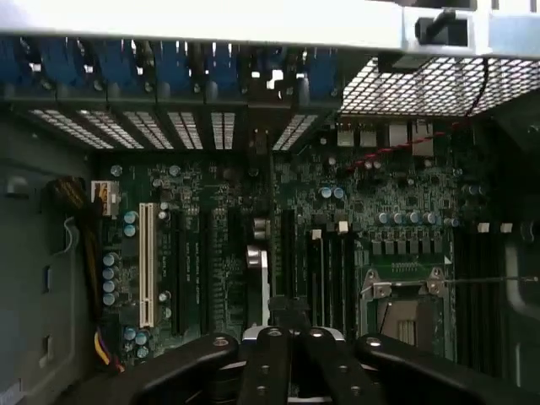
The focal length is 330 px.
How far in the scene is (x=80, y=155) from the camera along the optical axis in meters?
0.221

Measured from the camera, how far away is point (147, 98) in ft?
0.464

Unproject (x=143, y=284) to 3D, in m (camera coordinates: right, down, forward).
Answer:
(-0.087, 0.054, 0.229)

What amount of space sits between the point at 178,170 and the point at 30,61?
0.409ft

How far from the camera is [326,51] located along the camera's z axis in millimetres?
131

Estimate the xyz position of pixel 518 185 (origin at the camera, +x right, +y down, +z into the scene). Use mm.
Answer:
(202, -17, 266)

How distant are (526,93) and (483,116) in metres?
0.043

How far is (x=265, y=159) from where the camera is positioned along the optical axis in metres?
0.240

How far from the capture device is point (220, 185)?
25.1 cm

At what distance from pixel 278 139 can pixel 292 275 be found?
0.338 feet

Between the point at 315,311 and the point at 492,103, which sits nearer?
the point at 492,103

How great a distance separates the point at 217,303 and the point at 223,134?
0.124m

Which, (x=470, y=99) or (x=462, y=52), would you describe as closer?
(x=462, y=52)

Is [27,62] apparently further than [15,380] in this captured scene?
No

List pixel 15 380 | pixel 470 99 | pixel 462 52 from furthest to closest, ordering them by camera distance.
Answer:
1. pixel 470 99
2. pixel 15 380
3. pixel 462 52

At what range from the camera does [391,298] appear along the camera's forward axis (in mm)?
261

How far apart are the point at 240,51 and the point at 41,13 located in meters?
0.069

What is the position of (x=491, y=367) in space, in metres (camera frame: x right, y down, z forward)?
(0.182, 0.132, 0.269)

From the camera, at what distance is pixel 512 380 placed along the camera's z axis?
0.889ft

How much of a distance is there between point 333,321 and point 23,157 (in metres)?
0.224

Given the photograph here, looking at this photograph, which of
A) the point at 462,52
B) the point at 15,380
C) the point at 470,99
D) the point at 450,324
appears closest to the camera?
the point at 462,52

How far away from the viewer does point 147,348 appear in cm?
23.8

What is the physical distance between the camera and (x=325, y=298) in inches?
10.01
